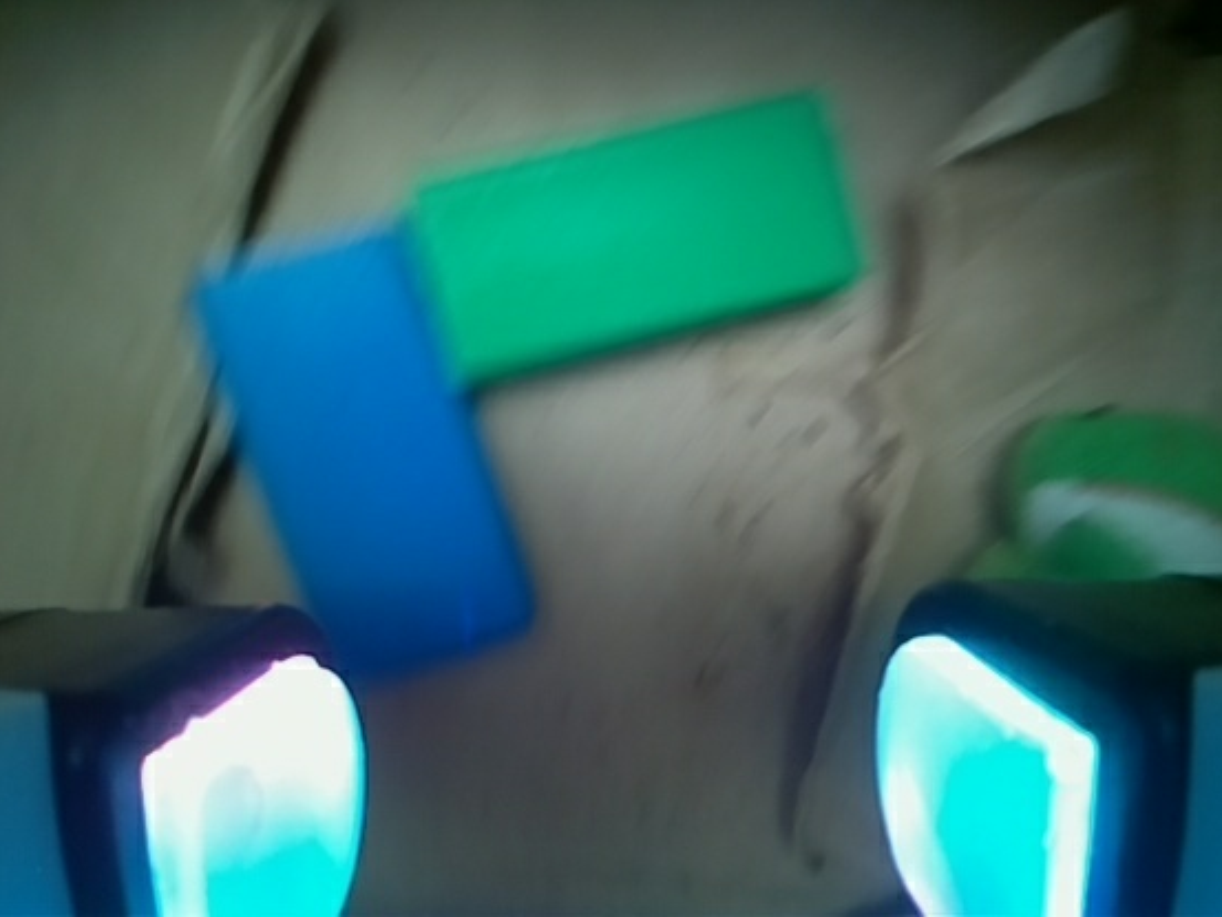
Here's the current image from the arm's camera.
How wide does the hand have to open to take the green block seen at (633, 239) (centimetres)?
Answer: Probably around 2.8cm.
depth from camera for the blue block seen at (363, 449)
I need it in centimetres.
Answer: 9.5cm, roughly.
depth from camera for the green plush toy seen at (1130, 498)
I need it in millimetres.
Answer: The green plush toy seen at (1130, 498) sits about 87mm away.
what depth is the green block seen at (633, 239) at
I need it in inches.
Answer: 3.9in from the camera.
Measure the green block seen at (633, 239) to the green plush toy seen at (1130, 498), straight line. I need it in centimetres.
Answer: About 7.1cm apart.
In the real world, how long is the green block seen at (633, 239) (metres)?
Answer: It's 0.060m long.
